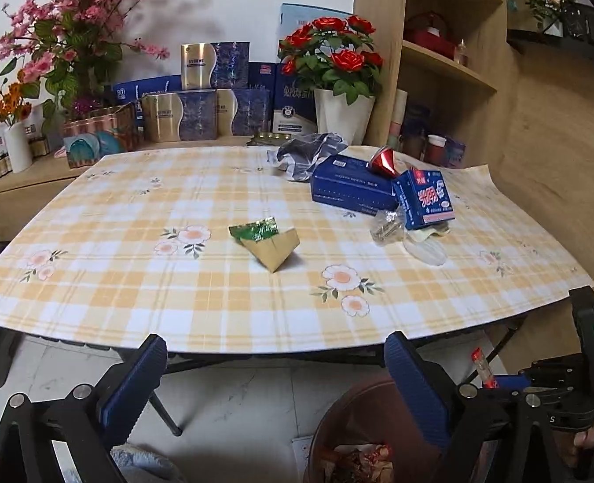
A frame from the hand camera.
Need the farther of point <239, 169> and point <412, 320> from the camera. It's point <239, 169>.
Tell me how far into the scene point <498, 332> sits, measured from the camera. It's 776 mm away.
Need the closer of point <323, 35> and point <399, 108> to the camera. Pretty sure it's point <323, 35>.
